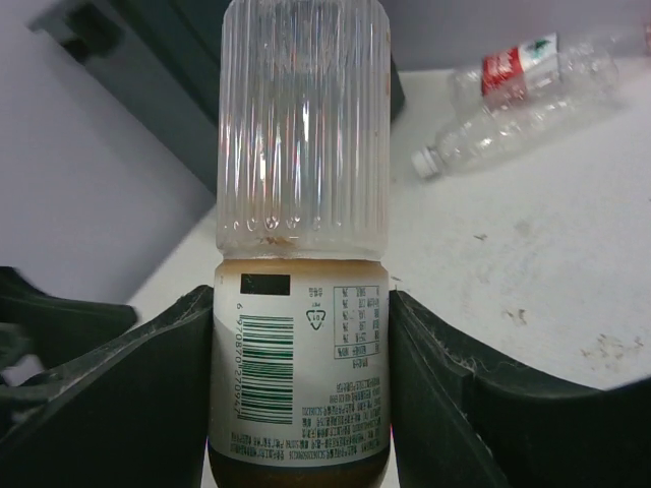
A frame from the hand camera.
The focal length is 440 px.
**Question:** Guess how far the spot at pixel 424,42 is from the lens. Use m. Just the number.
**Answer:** 0.653

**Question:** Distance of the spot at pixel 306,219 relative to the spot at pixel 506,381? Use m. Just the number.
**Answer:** 0.059

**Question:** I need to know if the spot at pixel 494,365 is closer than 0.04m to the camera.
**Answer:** No

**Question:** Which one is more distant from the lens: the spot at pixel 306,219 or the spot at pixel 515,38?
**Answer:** spot at pixel 515,38

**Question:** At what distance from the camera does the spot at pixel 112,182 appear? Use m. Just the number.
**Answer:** 0.645

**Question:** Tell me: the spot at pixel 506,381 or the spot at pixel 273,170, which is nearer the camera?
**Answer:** spot at pixel 506,381

